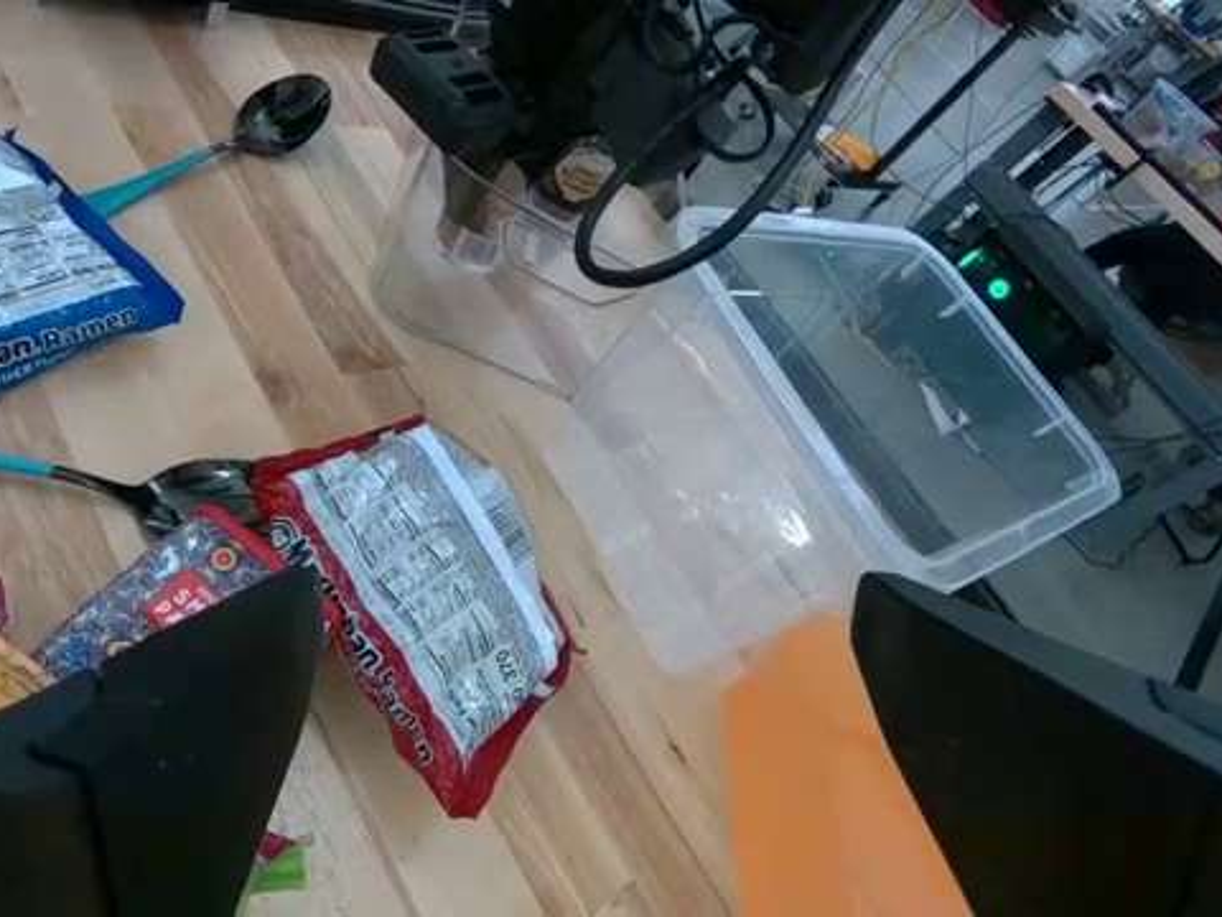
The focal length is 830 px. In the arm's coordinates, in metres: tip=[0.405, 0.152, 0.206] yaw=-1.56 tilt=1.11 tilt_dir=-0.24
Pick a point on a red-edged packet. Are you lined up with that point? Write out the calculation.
Red-edged packet: pixel (418, 607)
Spot straight below the gripper: (234, 916)
Offset right in the image ≈ 0.034 m
Offset up in the image ≈ 0.094 m
Image right, in the arm's axes = (cos(yaw), sin(yaw)) = (cos(-1.56), sin(-1.56)) = (0.011, -1.000)
Image up, in the arm's axes = (-sin(yaw), cos(yaw)) = (1.000, 0.011)
Move = offset right × image right + offset up × image up = 0.034 × (0.011, -1.000) + 0.094 × (1.000, 0.011) = (0.094, -0.033) m
Goal = tip + move = (0.405, 0.152) + (0.094, -0.033) = (0.499, 0.119) m
Distance to move = √(0.094² + (-0.033)²) = 0.100 m
Lined up (within 0.02 m)? 0.100 ≥ 0.02, so no
